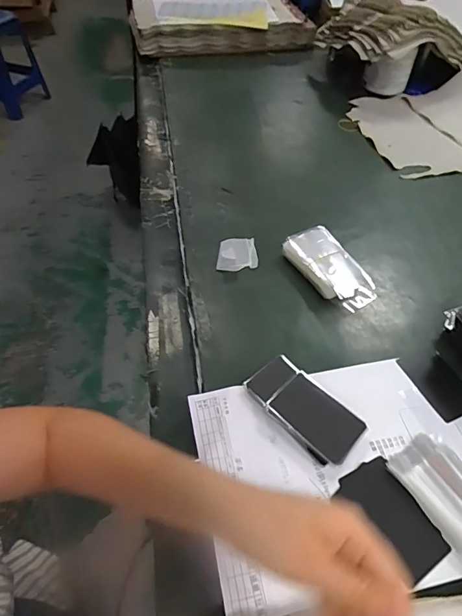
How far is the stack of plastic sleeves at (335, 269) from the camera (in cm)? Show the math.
Endpoints: (296, 233), (365, 306)
Actual size ~ 13.3 cm
Size in pixels = sqrt((365 - 296)**2 + (306 - 233)**2) = 100 px
Focal length ~ 420 px
Depth = focal length * actual size / size in pixels = 420 * 13.3 / 100 = 55.9 cm
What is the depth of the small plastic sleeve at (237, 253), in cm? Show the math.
Endpoints: (217, 259), (258, 259)
Actual size ~ 5.7 cm
Size in pixels = 258 - 217 = 41 px
Depth = focal length * actual size / size in pixels = 420 * 5.7 / 41 = 58.4 cm
